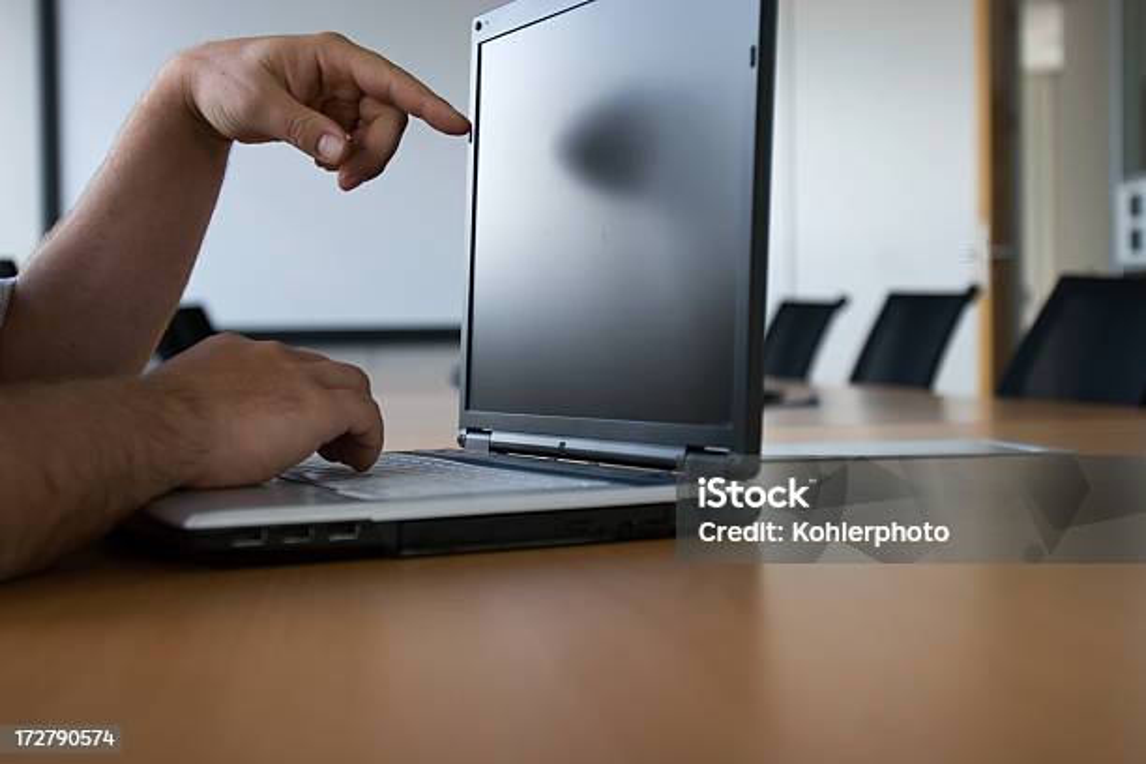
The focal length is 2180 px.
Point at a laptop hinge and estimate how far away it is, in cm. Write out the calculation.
Location: (575, 448)
Endpoints: (459, 439), (682, 457)
Apparent size = √((682 - 459)² + (457 - 439)²) = 224 px
Physical size ≈ 14.0 cm
Distance = focal length × physical size / apparent size = 2180 × 14.0 / 224 = 136.2 cm
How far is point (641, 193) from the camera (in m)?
1.321
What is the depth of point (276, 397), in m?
1.230
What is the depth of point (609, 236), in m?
1.352
